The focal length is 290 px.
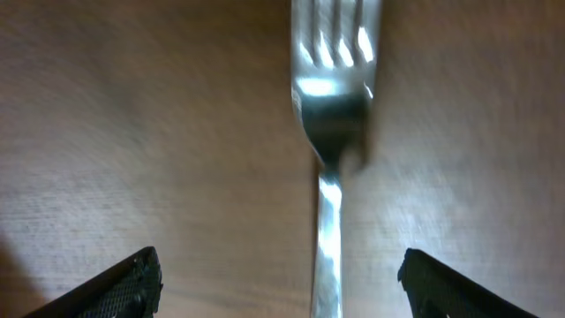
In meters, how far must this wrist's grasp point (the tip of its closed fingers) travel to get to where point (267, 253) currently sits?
0.05

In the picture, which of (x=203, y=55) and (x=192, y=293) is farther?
(x=192, y=293)

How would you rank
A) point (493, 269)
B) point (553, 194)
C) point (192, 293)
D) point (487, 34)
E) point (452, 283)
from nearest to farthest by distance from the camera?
point (452, 283) → point (487, 34) → point (553, 194) → point (493, 269) → point (192, 293)

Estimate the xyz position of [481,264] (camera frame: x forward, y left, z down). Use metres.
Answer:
(0.131, -0.093, 0.049)

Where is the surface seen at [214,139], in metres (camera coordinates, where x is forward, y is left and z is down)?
(0.119, 0.027, -0.008)

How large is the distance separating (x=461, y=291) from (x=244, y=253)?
0.339 ft

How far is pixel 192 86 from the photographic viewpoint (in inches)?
4.34

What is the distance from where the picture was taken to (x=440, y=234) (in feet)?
0.41

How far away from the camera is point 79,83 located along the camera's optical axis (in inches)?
4.57

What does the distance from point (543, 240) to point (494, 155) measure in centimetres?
4.9

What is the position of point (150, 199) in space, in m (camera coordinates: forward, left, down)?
(0.139, 0.063, 0.020)

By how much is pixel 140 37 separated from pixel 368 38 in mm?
81

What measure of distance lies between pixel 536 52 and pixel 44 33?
173 millimetres

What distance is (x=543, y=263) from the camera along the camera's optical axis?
126mm

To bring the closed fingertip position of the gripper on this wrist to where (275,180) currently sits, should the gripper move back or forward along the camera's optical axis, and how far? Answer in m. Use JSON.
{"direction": "forward", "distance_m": 0.030}

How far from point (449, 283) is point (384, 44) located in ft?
0.24

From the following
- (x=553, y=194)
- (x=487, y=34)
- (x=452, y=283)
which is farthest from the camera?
(x=553, y=194)

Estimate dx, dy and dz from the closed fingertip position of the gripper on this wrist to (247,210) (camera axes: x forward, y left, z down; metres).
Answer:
(0.040, 0.015, -0.010)

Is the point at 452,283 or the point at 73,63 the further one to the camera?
the point at 73,63

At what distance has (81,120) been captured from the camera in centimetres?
12.4

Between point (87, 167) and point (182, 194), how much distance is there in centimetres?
4.7

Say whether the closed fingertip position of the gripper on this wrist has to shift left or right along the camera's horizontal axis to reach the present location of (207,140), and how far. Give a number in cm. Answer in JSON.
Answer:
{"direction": "left", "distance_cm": 3.0}

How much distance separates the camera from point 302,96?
0.11m

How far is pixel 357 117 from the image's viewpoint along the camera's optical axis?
4.19 inches

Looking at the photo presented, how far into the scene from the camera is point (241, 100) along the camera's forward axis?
0.11 metres

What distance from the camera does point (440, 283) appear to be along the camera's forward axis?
0.238 feet

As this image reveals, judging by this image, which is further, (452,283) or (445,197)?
(445,197)
